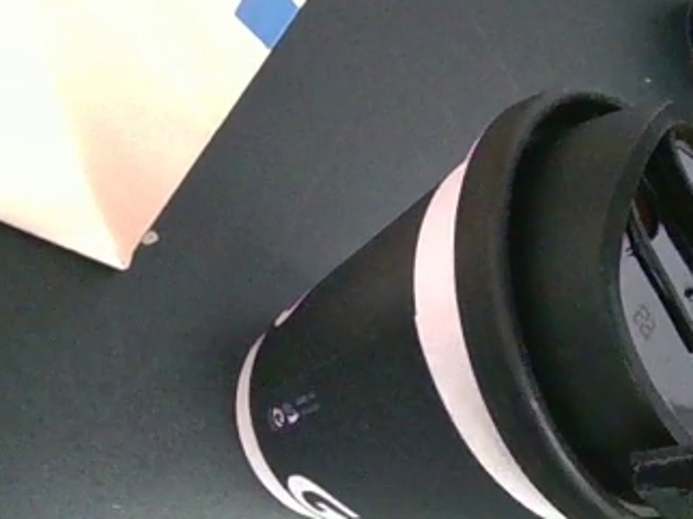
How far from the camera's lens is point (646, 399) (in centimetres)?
12.5

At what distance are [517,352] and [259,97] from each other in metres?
0.159

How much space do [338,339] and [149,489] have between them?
6.8 centimetres

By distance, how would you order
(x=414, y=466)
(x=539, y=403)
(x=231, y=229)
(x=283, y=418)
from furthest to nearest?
(x=231, y=229)
(x=283, y=418)
(x=414, y=466)
(x=539, y=403)

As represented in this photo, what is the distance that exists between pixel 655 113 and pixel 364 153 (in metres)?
0.147

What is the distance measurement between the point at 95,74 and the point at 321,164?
10.8cm

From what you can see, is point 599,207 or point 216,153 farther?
point 216,153

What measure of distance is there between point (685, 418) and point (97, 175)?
0.449 feet

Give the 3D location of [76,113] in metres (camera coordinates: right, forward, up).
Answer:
(-0.057, 0.185, 0.031)

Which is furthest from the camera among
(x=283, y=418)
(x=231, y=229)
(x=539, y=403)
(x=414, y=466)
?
(x=231, y=229)

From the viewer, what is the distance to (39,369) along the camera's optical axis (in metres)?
0.202

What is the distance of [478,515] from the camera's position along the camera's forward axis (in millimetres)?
161

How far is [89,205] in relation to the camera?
20.7 cm

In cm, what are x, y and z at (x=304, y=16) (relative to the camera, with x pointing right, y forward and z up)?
(-1.4, 28.8, 8.1)

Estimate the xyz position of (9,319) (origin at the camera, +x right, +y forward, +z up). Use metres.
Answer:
(-0.078, 0.202, -0.014)

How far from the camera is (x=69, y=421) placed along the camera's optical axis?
0.662 ft

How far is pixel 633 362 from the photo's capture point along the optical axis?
12.5 cm

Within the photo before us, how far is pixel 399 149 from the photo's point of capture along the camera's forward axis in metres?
0.293

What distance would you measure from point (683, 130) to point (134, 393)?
0.142 metres

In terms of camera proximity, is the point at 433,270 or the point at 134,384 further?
the point at 134,384

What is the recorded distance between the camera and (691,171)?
0.157 m

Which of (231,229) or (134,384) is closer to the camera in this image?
(134,384)

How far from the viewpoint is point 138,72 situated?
0.533ft
